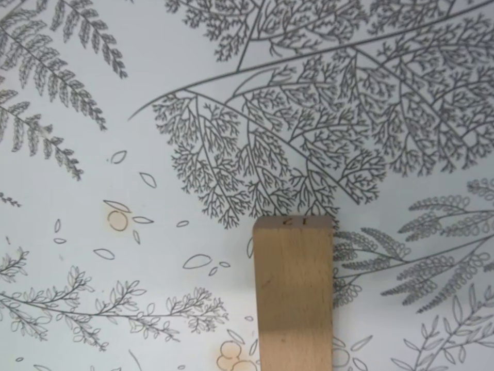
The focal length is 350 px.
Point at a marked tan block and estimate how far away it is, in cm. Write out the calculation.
Pixel: (293, 242)
Opposite edges: (258, 328), (332, 328)
Size in pixels = 332 - 258 = 74 px
Actual size ~ 2.4 cm
Distance = focal length * actual size / size in pixels = 350 * 2.4 / 74 = 11.4 cm
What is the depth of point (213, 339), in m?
0.14
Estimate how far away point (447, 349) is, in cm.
12.4
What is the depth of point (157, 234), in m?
0.13
